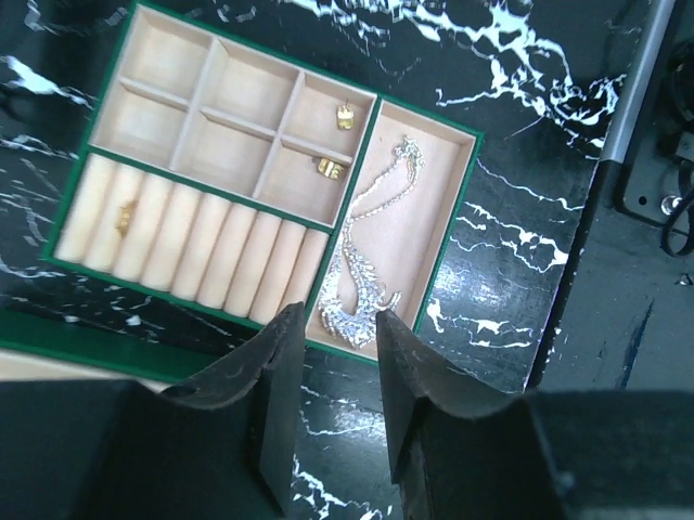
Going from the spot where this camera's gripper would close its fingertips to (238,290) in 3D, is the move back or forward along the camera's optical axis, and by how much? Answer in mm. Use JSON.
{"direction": "forward", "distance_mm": 96}

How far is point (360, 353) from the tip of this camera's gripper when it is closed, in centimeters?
11.0

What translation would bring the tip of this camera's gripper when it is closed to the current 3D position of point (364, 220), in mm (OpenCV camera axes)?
(12, -47, 118)

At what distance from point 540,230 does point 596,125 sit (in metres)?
0.09

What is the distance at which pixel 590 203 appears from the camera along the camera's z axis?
0.29 m

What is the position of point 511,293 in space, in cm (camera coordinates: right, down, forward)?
(11.0, 2.0, 28.6)

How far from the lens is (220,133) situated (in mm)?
255

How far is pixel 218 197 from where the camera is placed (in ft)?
0.80

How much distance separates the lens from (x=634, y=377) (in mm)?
293

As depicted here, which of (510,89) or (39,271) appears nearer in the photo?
(39,271)

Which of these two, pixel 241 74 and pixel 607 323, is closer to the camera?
pixel 241 74

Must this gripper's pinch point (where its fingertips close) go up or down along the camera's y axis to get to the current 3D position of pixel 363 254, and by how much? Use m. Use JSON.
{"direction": "up", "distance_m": 0.026}

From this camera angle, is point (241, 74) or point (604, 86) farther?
point (604, 86)

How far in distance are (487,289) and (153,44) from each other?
25.8cm

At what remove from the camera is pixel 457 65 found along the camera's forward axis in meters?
0.28

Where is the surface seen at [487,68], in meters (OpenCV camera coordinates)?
(0.093, -0.131, 0.281)

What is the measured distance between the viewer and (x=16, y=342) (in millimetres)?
198

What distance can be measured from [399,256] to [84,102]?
0.21 metres

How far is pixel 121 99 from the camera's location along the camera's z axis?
9.64 inches

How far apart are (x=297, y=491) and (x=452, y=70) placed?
0.29 m

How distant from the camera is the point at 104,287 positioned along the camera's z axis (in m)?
0.26

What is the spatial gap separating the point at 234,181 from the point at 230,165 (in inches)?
0.41

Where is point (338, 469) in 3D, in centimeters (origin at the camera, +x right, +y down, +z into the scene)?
(-0.6, 13.4, 27.4)

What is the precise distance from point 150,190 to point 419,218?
0.16 meters

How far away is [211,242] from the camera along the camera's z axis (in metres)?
0.24
